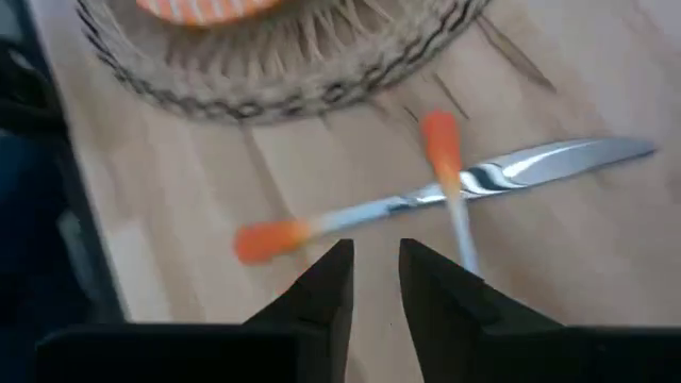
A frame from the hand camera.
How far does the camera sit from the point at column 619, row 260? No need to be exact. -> Depth: 16cm.
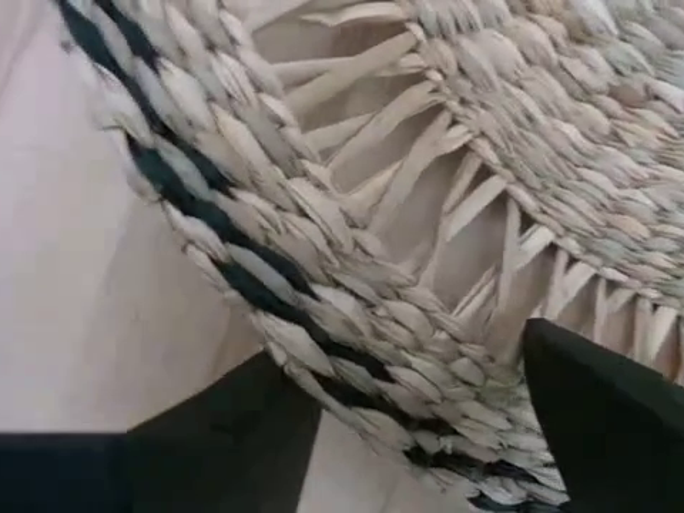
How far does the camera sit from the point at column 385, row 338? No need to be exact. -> Depth: 9cm.
